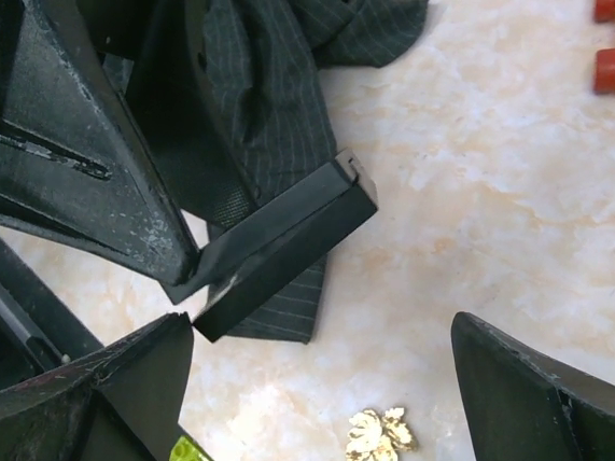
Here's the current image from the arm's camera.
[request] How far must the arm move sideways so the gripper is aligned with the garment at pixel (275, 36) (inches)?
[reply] left by 1.6in
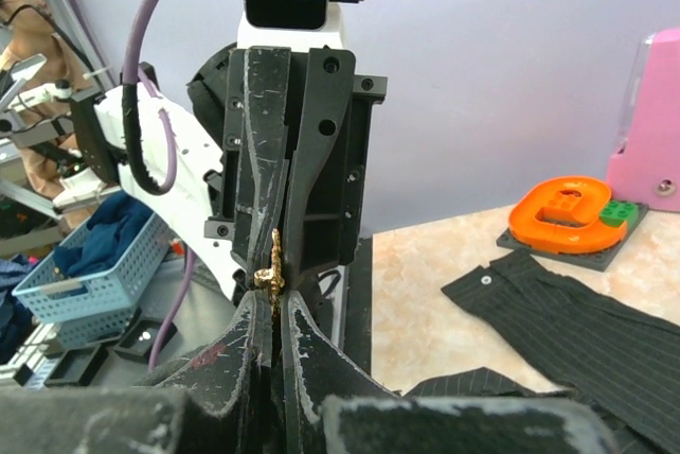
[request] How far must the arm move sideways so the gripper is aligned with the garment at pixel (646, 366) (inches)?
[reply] right by 12.7in
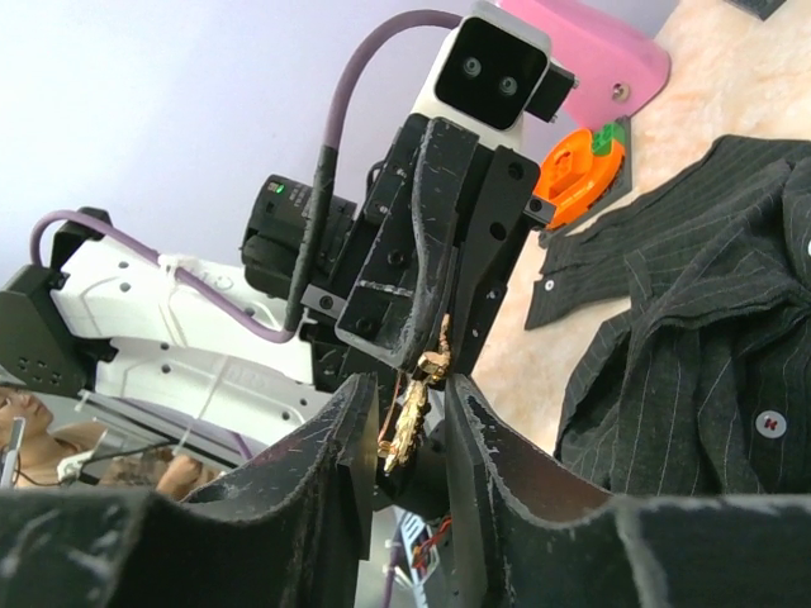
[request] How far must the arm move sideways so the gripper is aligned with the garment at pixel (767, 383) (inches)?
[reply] right by 6.1in
